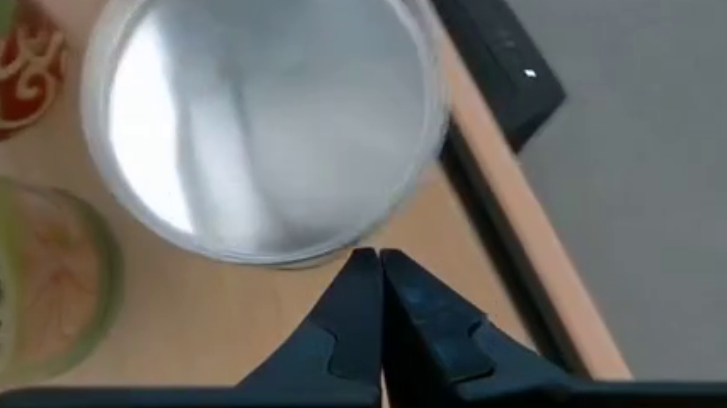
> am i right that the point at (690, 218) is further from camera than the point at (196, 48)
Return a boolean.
true
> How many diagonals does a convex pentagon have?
Five
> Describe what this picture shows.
A dark gripper points toward a round object with a shiny silvery top on a light wooden surface, with other colourful items at the left edge.
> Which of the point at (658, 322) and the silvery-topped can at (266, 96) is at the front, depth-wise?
silvery-topped can at (266, 96)
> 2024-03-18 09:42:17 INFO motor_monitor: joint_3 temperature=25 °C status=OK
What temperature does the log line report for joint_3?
25 °C
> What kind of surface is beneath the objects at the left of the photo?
A light wood-coloured surface
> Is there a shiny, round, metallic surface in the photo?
Yes, there is a shiny, round, metallic surface.
